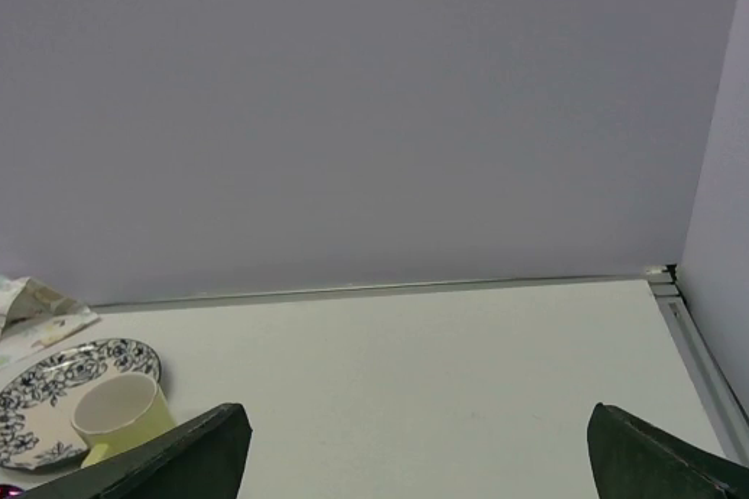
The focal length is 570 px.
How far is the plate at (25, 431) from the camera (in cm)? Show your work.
Physical size ~ 21.2 cm
Edges: (0, 465), (127, 339)
Size in pixels = sqrt((127 - 0)**2 + (465 - 339)**2) = 179 px
Distance = focal length * physical size / size in pixels = 570 * 21.2 / 179 = 67.5 cm
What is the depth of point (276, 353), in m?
0.748
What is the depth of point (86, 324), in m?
0.855
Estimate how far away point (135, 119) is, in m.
0.713
